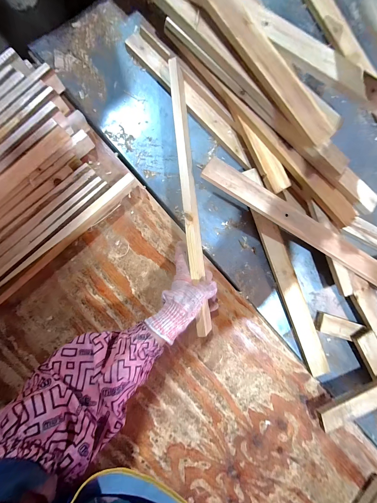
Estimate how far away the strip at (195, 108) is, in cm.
42.9
